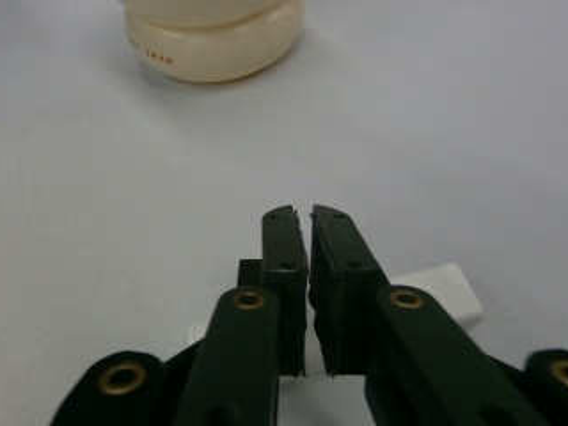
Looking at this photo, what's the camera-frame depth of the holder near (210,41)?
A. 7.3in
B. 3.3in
A
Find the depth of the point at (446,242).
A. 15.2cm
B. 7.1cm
A
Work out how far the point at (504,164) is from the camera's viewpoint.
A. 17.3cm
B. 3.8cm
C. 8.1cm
A
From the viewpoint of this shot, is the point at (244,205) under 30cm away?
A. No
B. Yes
B
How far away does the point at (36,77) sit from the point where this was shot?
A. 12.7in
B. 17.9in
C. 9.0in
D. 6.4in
C
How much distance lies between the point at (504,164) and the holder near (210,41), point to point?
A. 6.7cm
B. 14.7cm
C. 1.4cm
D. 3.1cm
B
